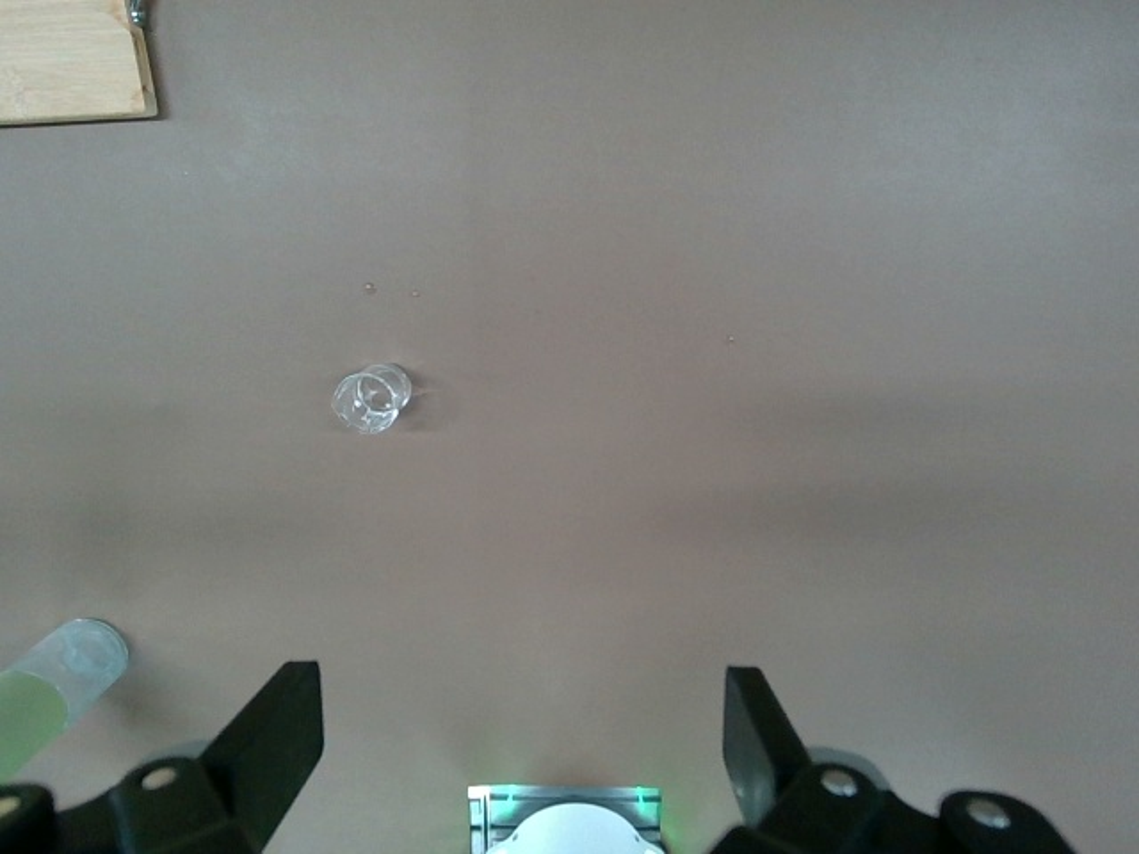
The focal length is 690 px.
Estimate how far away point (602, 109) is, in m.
0.53
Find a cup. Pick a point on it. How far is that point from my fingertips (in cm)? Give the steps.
Where the fingertips would meet: at (528, 680), depth ≈ 16.4 cm
Cup: at (371, 399), depth ≈ 57.9 cm
Forward = object depth - fingertip depth = 57.9 - 16.4 = 41.5 cm
Right of the fingertips ≈ -16.0 cm
Down from the fingertips ≈ -8.5 cm
Distance = √(forward² + right² + down²) = √(41.5² + (-16.0)² + (-8.5)²) = 45.3 cm
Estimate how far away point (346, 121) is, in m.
0.53
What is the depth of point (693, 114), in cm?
52.8
